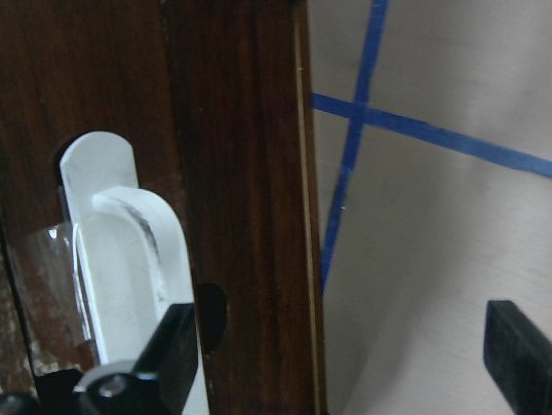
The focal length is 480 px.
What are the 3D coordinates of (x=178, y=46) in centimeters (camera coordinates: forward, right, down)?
(20.9, -4.2, -7.0)

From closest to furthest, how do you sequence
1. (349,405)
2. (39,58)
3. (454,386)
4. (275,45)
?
1. (39,58)
2. (275,45)
3. (454,386)
4. (349,405)

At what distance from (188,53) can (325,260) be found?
0.171 m

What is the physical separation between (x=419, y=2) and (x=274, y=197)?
5.16 inches

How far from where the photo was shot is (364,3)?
0.854 feet

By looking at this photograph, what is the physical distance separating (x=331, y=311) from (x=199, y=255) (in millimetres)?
138

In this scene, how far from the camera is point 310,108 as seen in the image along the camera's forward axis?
0.295m

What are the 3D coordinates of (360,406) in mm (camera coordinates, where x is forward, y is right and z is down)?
(350, 62, 145)

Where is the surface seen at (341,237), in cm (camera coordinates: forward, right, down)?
(31.6, 4.3, 2.0)

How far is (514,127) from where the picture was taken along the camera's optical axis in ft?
0.771

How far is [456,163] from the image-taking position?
258mm

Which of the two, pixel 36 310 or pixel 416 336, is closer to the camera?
pixel 36 310

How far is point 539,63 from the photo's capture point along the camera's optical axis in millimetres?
220

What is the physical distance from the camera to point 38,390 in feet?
0.571

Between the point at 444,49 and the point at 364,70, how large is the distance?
1.84 inches

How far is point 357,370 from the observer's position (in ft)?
1.119

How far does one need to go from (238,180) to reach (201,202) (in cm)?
2.8

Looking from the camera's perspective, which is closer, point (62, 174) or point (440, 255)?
point (62, 174)

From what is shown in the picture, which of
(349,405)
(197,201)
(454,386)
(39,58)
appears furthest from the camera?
(349,405)

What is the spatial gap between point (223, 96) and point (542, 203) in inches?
6.70

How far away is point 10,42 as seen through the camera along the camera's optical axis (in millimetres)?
154

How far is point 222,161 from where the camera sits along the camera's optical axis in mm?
240

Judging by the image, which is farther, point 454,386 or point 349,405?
point 349,405
